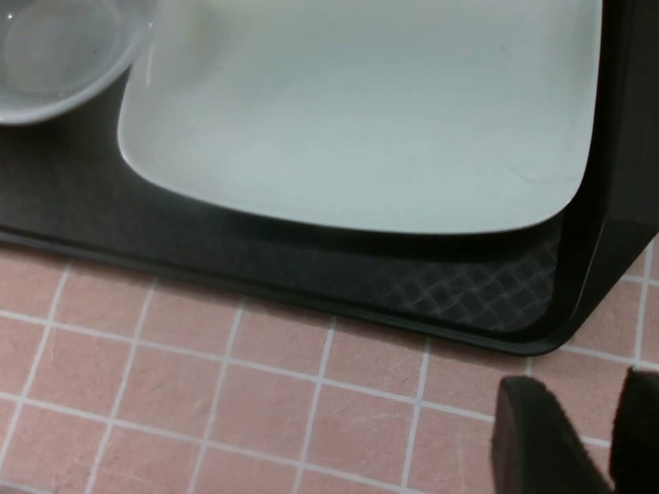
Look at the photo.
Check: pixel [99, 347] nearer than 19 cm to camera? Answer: No
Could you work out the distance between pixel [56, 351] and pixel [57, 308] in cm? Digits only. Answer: 2.3
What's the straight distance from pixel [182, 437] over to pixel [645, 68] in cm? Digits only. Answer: 29.7
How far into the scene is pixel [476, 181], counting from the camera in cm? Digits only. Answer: 32.6
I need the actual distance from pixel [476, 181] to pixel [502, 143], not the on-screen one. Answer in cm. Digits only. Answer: 2.7
